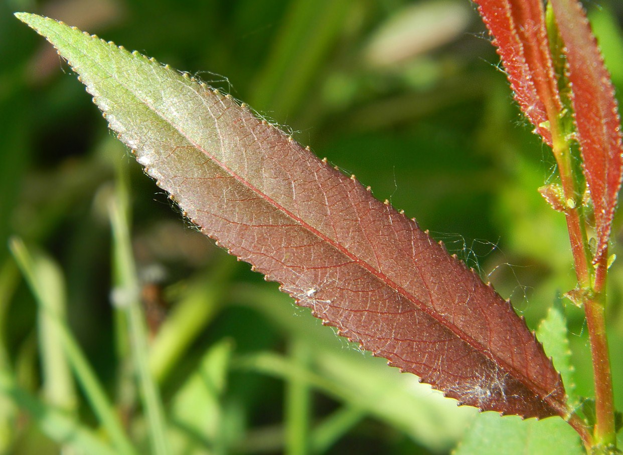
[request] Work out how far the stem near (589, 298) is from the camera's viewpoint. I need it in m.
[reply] Depth: 0.093 m.
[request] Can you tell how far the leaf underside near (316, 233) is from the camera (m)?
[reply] Around 0.094 m.
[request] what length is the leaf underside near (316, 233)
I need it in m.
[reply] Best guess, 0.068 m.
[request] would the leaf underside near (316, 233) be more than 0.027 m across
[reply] no
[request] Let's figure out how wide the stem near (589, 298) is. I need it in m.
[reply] About 0.002 m.
